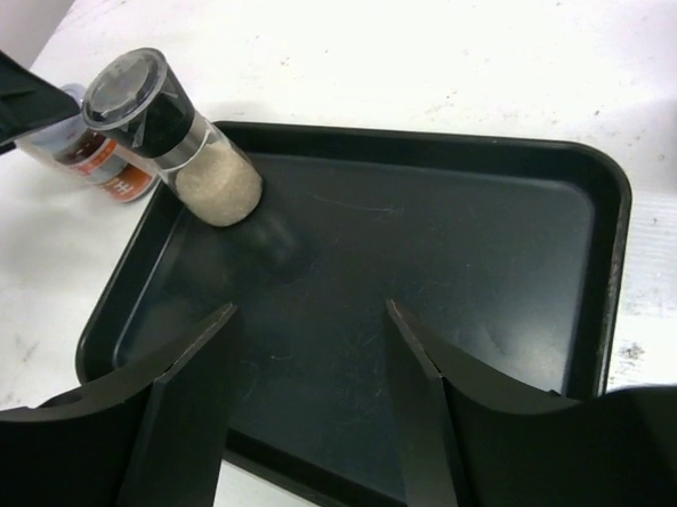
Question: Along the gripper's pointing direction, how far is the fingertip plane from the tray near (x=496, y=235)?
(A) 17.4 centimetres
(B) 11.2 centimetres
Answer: (B) 11.2 centimetres

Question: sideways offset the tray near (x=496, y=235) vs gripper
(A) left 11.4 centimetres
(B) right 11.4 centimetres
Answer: (B) right 11.4 centimetres

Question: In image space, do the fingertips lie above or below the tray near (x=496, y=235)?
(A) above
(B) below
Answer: (B) below

